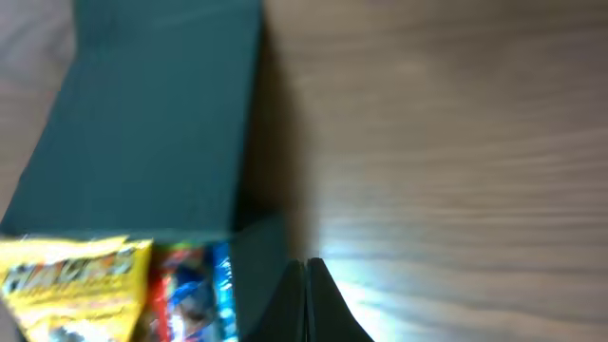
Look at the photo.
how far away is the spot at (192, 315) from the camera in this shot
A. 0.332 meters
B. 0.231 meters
B

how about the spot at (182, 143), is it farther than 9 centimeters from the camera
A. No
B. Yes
B

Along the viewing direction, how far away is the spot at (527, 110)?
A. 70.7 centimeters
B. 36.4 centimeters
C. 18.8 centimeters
C

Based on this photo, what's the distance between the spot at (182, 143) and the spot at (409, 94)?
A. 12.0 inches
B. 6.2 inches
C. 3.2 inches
B

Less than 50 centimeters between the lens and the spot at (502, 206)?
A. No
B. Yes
B

